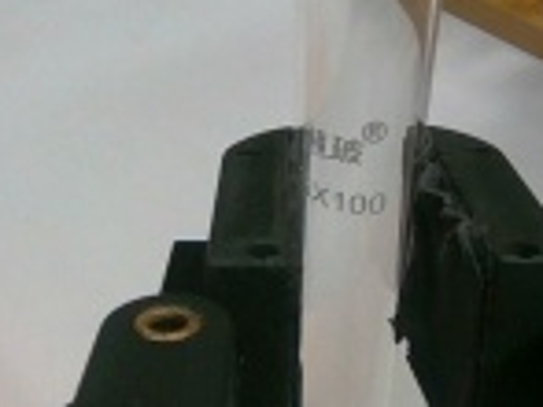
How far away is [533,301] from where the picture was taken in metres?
0.07

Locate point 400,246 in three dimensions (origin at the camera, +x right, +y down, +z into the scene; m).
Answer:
(0.014, 0.004, 0.086)

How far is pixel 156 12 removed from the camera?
0.38m

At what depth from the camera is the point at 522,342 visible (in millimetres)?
68

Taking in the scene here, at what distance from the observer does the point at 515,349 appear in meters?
0.07

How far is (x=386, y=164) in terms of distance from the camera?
8.0 cm

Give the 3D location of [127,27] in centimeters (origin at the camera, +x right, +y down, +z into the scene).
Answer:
(-6.6, -8.1, 36.7)

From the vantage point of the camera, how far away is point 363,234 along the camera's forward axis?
0.275 ft

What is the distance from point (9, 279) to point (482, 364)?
213 mm

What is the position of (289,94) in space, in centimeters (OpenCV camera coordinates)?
(0.8, -4.6, 33.5)

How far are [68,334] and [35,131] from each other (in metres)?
0.10

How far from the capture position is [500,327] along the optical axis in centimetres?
6.7

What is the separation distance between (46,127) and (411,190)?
25.1 centimetres

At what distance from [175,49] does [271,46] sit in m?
0.04

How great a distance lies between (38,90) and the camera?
1.081 ft

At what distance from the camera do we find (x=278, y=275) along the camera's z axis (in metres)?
0.07
